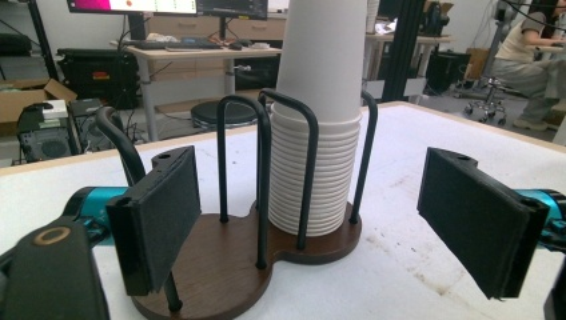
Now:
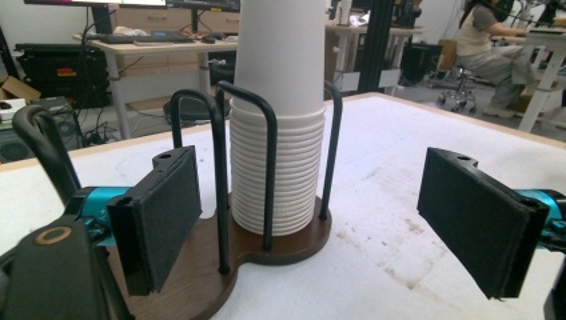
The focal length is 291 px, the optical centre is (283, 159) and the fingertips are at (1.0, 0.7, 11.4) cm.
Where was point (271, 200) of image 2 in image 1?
[308, 202]
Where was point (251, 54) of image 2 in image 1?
[295, 62]
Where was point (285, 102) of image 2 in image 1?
[324, 109]
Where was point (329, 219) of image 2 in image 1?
[359, 223]
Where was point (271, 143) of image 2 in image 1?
[312, 147]
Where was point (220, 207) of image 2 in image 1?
[263, 206]
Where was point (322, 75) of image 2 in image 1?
[360, 84]
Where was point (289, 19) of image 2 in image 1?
[333, 31]
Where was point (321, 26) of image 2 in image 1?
[362, 38]
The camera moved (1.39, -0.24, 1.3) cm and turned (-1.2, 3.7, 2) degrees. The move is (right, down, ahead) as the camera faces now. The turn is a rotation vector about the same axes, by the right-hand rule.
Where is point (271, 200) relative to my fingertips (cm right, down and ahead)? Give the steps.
Match in image 1: (308, 202)
Lens distortion: small
With the camera's turn undone = (308, 202) rotated by (1.2, -3.7, -2) degrees = (290, 195)
Shift in x = 290 − 271 = 19 px
Pixels from centre = 290 − 283 = 7 px
Depth = (focal length × move right − pixels from centre × move ahead) / shift = (291 × 1.39 − 7 × 1.3) / 19 = (404.49 − 9.1) / 19 = 395.39 / 19 = 20.8 cm
Right of the camera = (x − centre x) × depth / focal length = (271 − 283) × 20.8 / 291 = -0.9 cm
Down from the camera = (y − centre y) × depth / focal length = (200 − 159) × 20.8 / 291 = 2.9 cm
From the fingertips = (right, down, depth) − fingertips = (-0.9, 2.9, 20.8) − (1.0, 0.7, 11.4) = (-1.9, 2.2, 9.4) cm
Between the fingers? no
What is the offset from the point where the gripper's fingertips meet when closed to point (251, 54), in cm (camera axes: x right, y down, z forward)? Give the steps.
Match in image 1: (295, 62)
Lens distortion: small
With the camera's turn undone = (295, 62) rotated by (1.2, -3.7, -2) degrees = (273, 55)
Shift in x = 273 − 251 = 22 px
Pixels from centre = 273 − 283 = -10 px
Depth = (focal length × move right − pixels from centre × move ahead) / shift = (291 × 1.39 − (-10) × 1.3) / 22 = (404.49 − (-13)) / 22 = 417.49 / 22 = 19.0 cm
Right of the camera = (x − centre x) × depth / focal length = (251 − 283) × 19.0 / 291 = -2.1 cm
Down from the camera = (y − centre y) × depth / focal length = (54 − 159) × 19.0 / 291 = -6.9 cm
From the fingertips = (right, down, depth) − fingertips = (-2.1, -6.9, 19.0) − (1.0, 0.7, 11.4) = (-3.1, -7.6, 7.6) cm
Between the fingers? no
